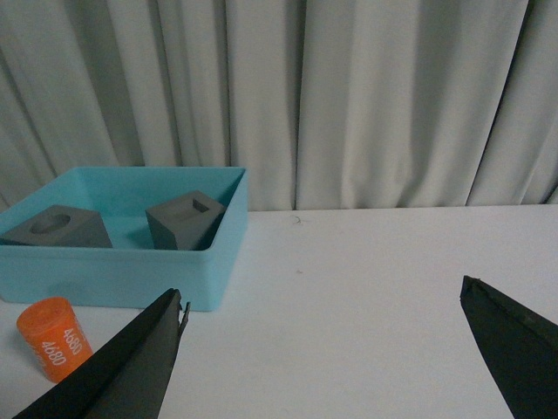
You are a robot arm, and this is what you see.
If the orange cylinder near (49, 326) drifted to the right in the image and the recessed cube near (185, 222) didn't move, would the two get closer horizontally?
yes
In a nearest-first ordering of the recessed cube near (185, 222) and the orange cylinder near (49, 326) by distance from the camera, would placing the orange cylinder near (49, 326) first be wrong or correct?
correct
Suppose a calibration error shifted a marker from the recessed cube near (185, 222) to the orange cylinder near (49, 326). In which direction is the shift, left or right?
left
